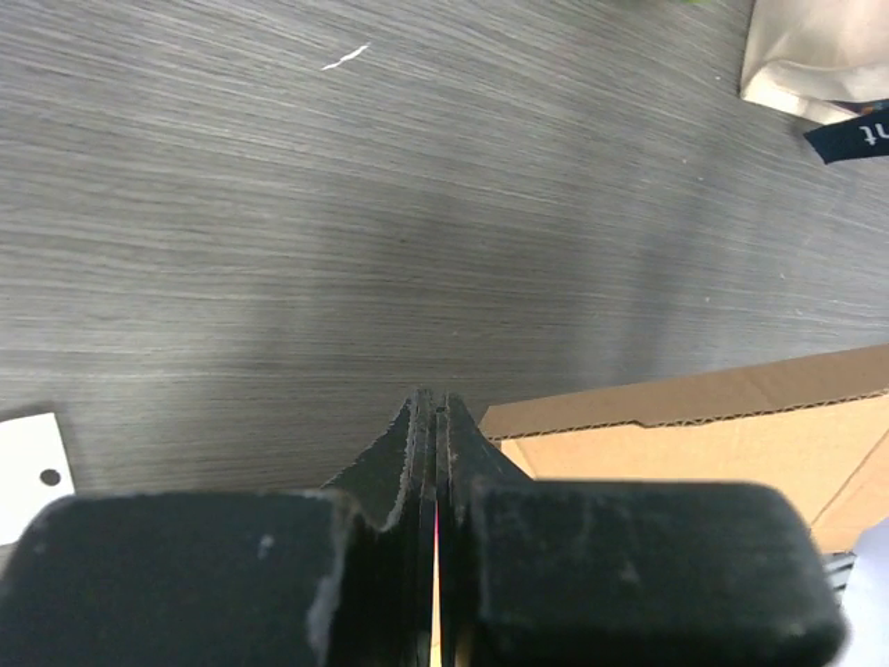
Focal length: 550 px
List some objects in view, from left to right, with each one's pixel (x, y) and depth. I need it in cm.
- white plastic piece: [35, 471], 21.8 cm
- cardboard box: [814, 430], 19.4 cm
- beige bag: [823, 61], 32.2 cm

